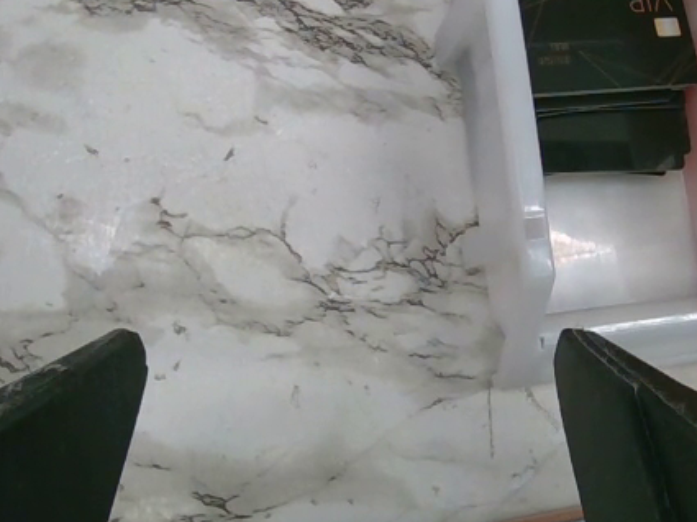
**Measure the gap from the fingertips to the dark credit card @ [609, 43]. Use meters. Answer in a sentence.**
The dark credit card @ [609, 43] lies roughly 0.210 meters from the fingertips.

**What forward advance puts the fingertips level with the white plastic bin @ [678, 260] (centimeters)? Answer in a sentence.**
Measured along the approach axis, the fingertips are short of the white plastic bin @ [678, 260] by 12.2 centimeters.

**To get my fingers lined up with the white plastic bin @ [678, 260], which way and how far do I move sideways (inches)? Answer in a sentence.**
Laterally, the white plastic bin @ [678, 260] lies away from the gripper tips by 5.5 inches right.

